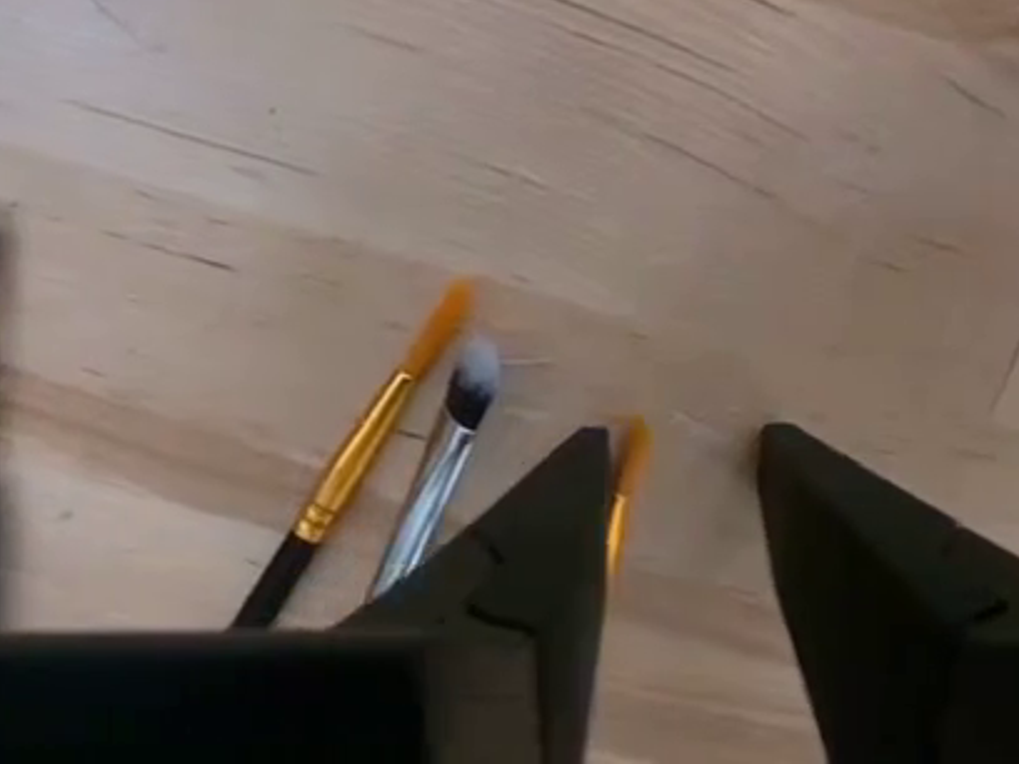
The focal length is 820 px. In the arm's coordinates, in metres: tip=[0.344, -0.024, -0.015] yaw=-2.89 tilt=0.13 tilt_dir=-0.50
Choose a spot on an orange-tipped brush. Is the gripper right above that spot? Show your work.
Orange-tipped brush: at (640, 438)
Spot straight below the gripper: (702, 451)
Error right in the picture ≈ -0.009 m
Error up in the picture ≈ 0.001 m
Picture right, in the arm's axes = (cos(yaw), sin(yaw)) = (cos(-2.89), sin(-2.89)) = (-0.969, -0.249)
Picture up, in the arm's axes = (-sin(yaw), cos(yaw)) = (0.249, -0.969)
Move = error right · picture right + error up · picture up = -0.009 · (-0.969, -0.249) + 0.001 · (0.249, -0.969) = (0.009, 0.001) m
Goal = tip + move = (0.344, -0.024) + (0.009, 0.001) = (0.353, -0.023) m
Length of the move = √(0.009² + 0.001²) = 0.009 m
Lined up (within 0.02 m)? 0.009 < 0.02, so yes
